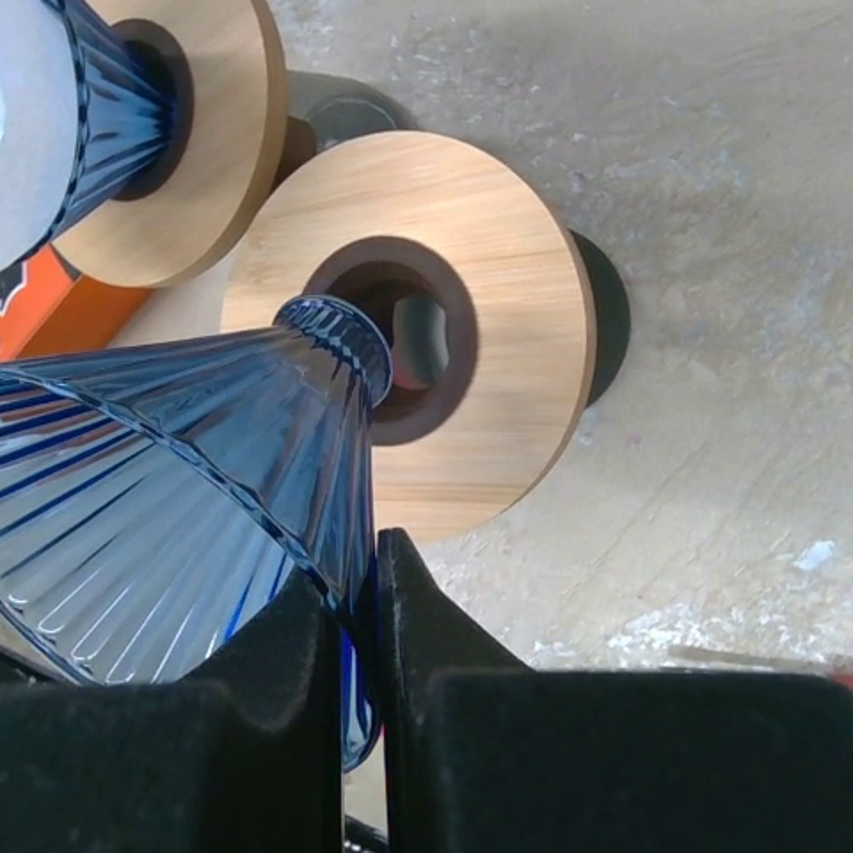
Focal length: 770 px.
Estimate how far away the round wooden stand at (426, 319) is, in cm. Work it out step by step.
True size ≈ 11.8 cm
Edge pixels: (305, 165), (545, 471)
Size in the image = sqrt((545 - 305)^2 + (471 - 165)^2) = 389 px
Depth = focal length * true size / size in the image = 770 * 11.8 / 389 = 23.4 cm
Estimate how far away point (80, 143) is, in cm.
20.1
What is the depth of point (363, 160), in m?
0.227
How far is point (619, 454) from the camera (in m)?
0.342
